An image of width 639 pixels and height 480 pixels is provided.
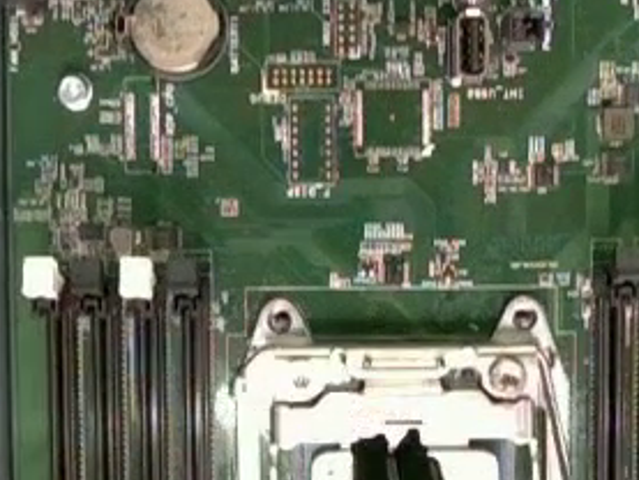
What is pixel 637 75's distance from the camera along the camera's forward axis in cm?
20.4

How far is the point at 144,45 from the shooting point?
20.1 cm

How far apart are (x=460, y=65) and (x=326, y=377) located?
75 mm

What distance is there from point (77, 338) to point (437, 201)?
0.087 meters

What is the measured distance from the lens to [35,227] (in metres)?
0.212

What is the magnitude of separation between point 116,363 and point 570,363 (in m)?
0.104

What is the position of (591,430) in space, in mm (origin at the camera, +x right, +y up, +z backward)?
(63, -43, -211)

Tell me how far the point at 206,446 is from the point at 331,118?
0.263 feet

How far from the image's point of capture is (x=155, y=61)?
0.660 ft

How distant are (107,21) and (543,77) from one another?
3.94 inches

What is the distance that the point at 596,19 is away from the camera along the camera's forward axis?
203 millimetres

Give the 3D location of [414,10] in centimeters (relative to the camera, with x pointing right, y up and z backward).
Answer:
(2.2, 5.2, -20.4)

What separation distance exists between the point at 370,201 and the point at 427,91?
0.028 metres

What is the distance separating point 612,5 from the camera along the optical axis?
20.3cm

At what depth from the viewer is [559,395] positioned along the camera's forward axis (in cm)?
21.1

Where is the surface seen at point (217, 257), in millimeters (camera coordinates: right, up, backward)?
(-23, -4, -211)

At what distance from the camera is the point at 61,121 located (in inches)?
8.24

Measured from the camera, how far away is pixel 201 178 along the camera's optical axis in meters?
0.210
